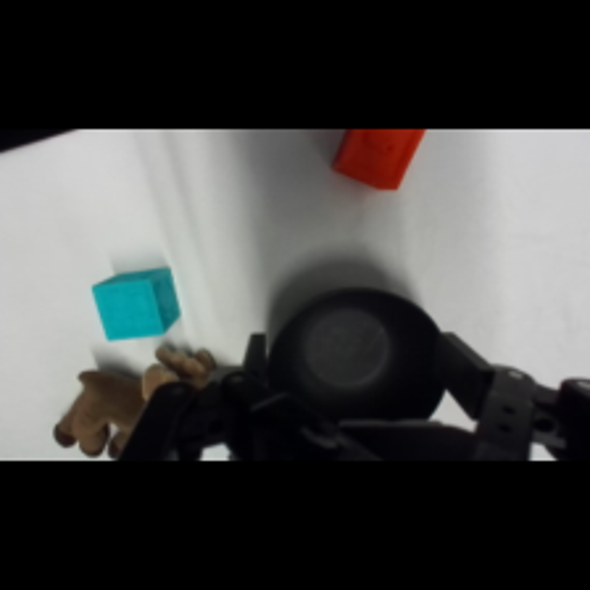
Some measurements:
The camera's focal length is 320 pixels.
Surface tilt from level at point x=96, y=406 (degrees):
9
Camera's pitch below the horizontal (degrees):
75
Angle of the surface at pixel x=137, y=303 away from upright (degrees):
88
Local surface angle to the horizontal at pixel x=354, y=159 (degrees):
9
